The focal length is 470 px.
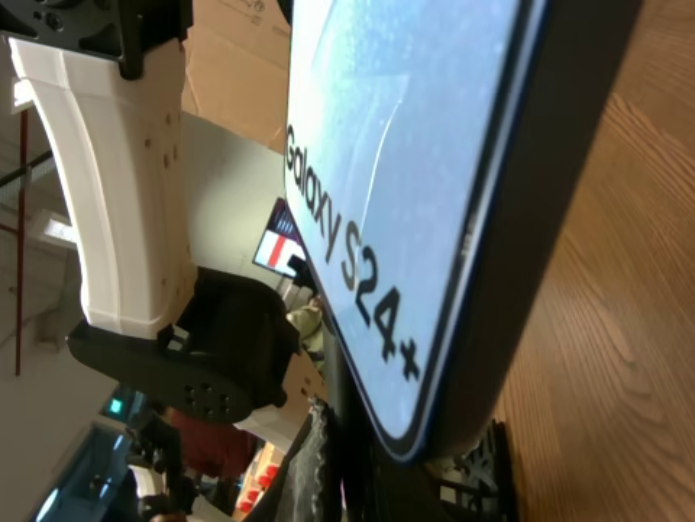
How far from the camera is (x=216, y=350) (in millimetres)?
314

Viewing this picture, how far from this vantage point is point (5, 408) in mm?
4949

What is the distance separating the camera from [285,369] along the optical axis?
355 mm

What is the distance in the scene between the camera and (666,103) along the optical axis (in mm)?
556

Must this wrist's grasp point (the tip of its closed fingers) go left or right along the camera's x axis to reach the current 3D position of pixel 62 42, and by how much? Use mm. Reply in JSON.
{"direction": "left", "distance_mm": 116}

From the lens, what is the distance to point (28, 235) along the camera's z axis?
4713 mm

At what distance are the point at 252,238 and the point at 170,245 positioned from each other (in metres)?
4.62

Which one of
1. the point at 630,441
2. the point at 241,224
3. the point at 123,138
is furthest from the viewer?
the point at 241,224

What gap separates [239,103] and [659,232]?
2.257 feet

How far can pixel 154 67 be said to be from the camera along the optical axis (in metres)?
0.21

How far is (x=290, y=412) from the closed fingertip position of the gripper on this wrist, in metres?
0.27

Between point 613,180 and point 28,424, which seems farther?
point 28,424

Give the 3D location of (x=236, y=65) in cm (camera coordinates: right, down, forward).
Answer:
(-18.5, -32.6, 78.9)

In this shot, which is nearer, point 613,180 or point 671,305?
point 671,305

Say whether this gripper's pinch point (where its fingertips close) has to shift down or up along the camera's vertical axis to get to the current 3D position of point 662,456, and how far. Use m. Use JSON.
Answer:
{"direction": "down", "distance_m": 0.124}

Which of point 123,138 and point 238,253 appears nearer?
point 123,138

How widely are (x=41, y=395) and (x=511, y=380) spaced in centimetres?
612.8

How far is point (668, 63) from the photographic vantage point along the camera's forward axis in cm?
58.8

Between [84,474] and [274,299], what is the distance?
6283mm

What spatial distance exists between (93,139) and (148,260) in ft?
0.25

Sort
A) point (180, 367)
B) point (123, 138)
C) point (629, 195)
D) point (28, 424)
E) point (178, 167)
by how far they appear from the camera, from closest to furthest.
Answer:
point (123, 138) → point (178, 167) → point (180, 367) → point (629, 195) → point (28, 424)

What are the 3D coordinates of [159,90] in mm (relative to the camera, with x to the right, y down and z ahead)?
(-90, -82, 227)

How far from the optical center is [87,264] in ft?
0.92

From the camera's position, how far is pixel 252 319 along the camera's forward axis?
34.1 centimetres

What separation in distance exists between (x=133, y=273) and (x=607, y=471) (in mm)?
423

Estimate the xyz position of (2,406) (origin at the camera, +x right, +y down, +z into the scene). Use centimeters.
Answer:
(-354.9, 149.7, 492.0)

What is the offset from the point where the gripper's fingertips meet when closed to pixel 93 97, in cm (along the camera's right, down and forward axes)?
(-11.3, -10.5, 11.1)
